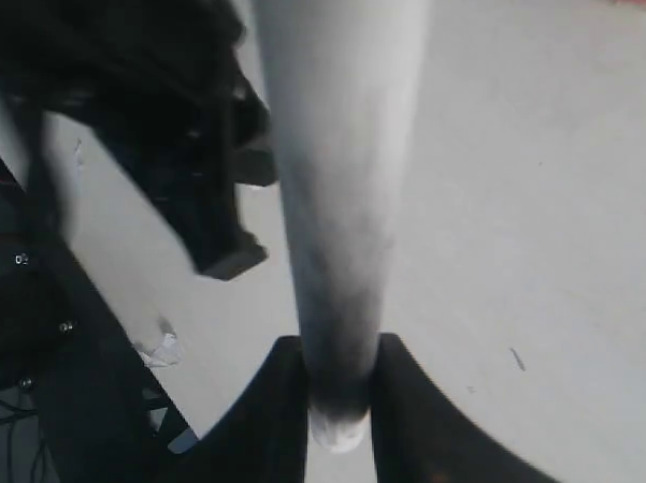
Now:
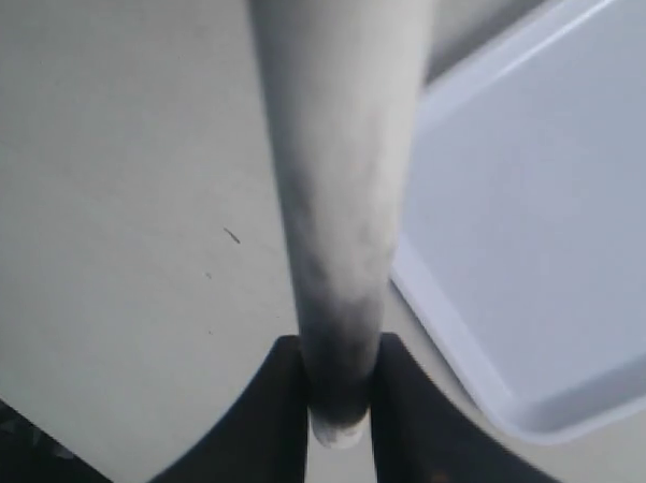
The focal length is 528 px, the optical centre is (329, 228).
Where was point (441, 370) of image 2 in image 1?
out of view
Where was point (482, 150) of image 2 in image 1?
out of view
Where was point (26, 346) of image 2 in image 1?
[228, 373]
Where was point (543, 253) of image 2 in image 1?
out of view
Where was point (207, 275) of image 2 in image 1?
[470, 387]
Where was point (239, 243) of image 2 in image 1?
[524, 369]
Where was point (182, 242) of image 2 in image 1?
[450, 340]
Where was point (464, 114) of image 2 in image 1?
out of view
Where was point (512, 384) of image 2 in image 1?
out of view
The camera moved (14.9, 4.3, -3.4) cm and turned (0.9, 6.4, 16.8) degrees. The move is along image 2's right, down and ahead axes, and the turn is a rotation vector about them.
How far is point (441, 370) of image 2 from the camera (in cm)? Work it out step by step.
Match in image 1: out of view, so can't triangulate
Depth ≈ 30.2 cm
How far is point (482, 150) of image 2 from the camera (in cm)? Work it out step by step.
Match in image 1: out of view, so can't triangulate
Depth ≈ 28.0 cm
